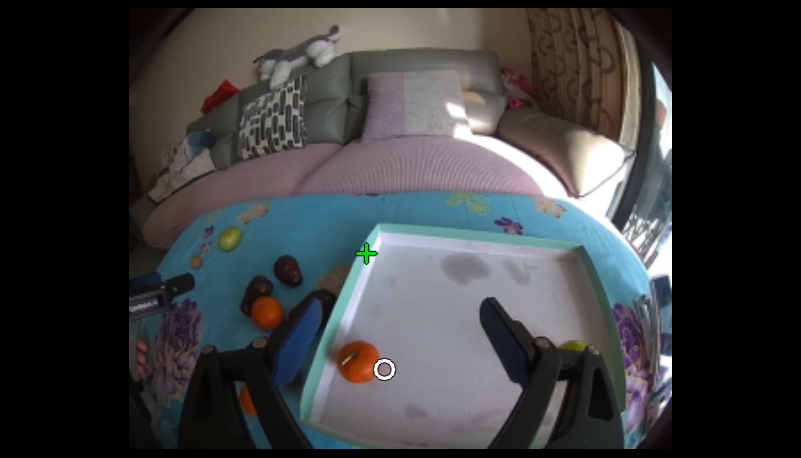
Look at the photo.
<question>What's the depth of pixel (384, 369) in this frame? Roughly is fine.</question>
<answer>About 154 millimeters.</answer>
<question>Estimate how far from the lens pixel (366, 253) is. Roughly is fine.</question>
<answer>About 233 millimeters.</answer>
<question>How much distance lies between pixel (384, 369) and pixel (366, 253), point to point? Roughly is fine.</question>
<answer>126 millimeters</answer>
